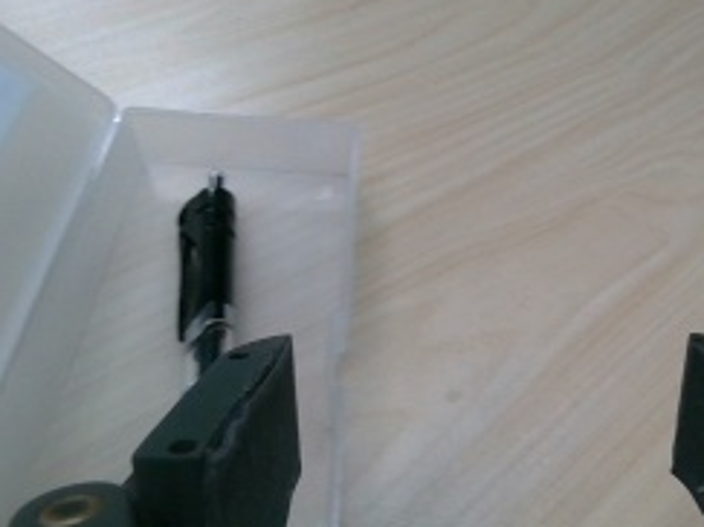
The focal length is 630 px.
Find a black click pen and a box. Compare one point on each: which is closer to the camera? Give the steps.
Black click pen: pixel (207, 215), depth ≈ 17.5 cm
Box: pixel (1, 186), depth ≈ 15.0 cm
Compare the depths: 15.0 < 17.5
Answer: box
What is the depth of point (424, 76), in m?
0.25
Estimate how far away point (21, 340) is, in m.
0.14
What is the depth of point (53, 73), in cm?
17.3
